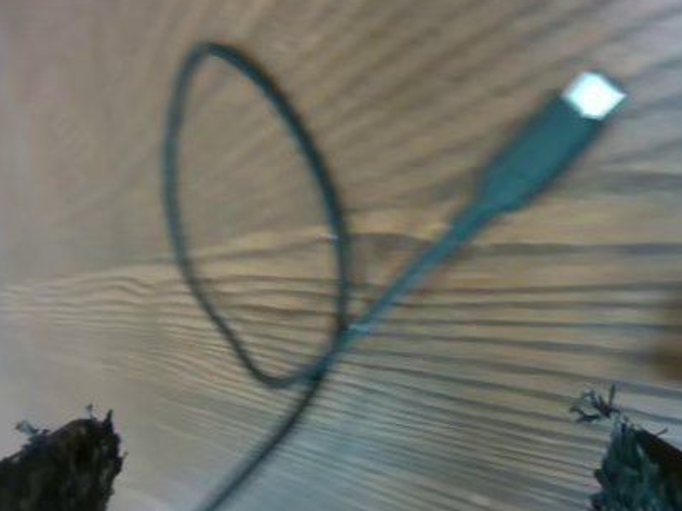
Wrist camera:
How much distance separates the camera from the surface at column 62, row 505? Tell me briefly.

Somewhere near 0.080 meters.

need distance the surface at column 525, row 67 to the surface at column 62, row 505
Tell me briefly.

My estimate is 0.112 meters.

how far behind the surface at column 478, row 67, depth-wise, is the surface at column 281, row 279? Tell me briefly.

Looks like 0.078 meters.

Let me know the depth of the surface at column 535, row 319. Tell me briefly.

Somewhere near 0.123 meters.

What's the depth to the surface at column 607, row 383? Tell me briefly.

About 0.114 meters.

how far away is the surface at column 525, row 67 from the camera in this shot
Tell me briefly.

The camera is 0.110 meters from the surface at column 525, row 67.

